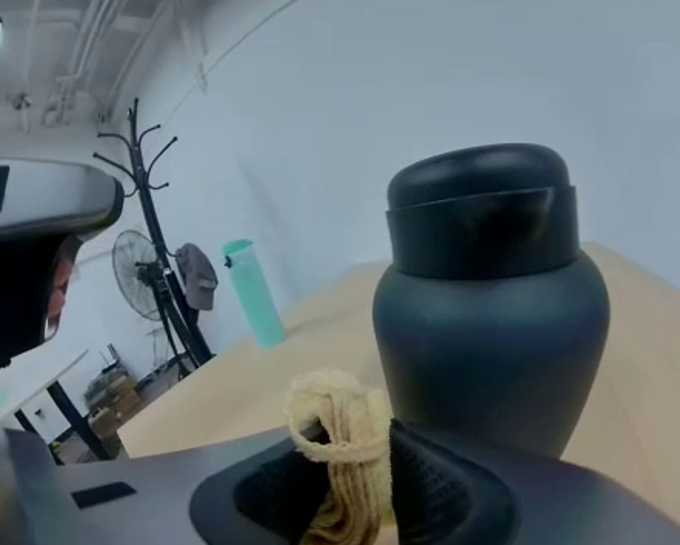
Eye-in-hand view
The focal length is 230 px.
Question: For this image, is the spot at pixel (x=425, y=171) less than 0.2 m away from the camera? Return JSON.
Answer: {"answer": true}

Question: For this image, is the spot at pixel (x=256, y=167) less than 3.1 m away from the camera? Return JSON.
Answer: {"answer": true}

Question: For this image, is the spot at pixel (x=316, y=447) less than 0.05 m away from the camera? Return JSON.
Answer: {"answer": false}

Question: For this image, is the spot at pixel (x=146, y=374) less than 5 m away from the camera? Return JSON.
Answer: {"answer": true}

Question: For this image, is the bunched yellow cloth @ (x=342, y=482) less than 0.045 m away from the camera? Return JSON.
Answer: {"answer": false}

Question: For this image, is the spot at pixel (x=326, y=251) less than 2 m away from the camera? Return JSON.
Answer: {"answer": true}

